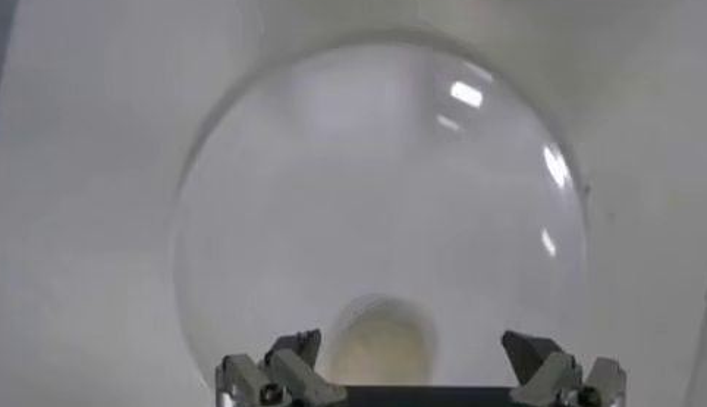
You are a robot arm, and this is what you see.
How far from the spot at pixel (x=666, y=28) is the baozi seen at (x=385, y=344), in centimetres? around 35.6cm
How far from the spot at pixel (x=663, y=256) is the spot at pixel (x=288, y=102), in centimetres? around 34.4cm
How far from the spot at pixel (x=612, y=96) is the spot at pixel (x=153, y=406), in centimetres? around 43.7cm
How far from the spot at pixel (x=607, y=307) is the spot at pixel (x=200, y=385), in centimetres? around 33.9cm
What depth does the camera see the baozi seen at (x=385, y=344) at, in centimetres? around 37.4cm
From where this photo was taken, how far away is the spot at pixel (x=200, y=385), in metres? around 0.362m
